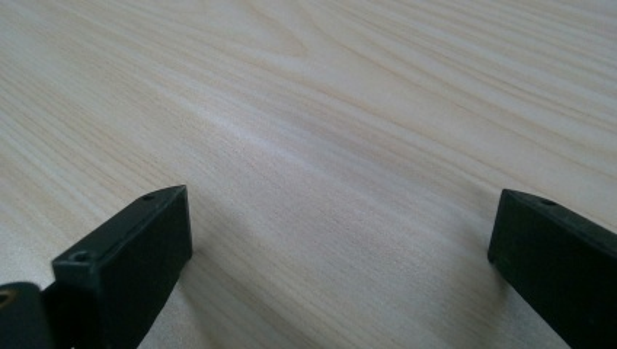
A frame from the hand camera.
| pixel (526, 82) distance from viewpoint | 0.130 metres |
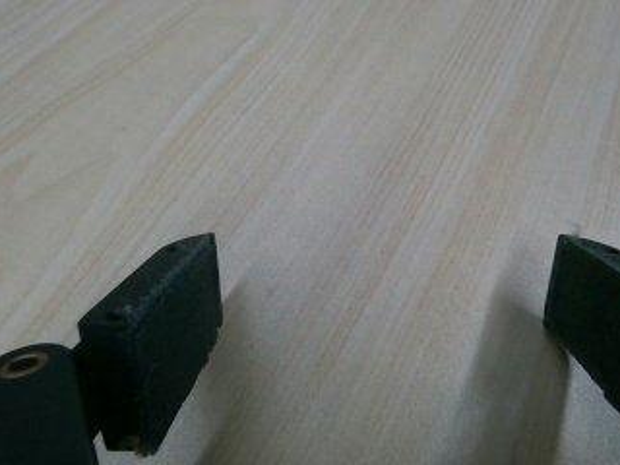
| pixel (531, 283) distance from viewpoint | 0.103 metres |
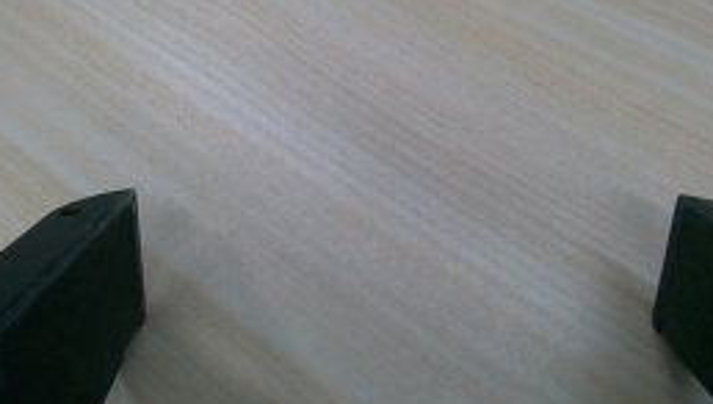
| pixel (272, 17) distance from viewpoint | 0.130 metres |
